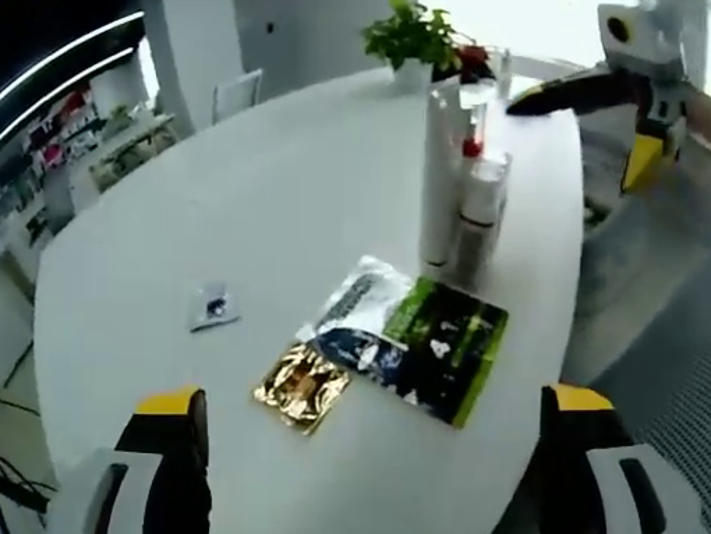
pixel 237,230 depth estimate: 38.4 cm
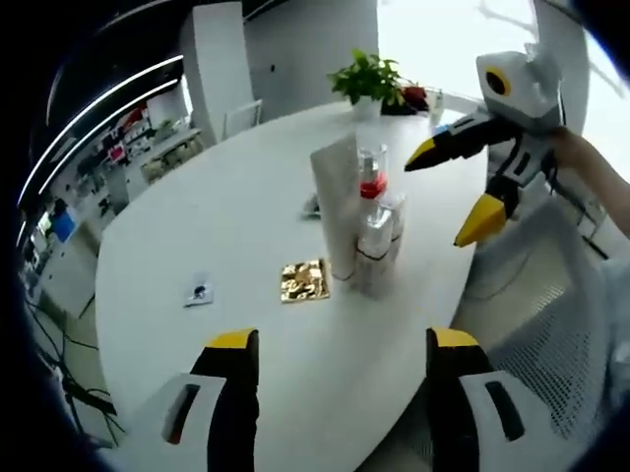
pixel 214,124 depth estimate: 190.4 cm
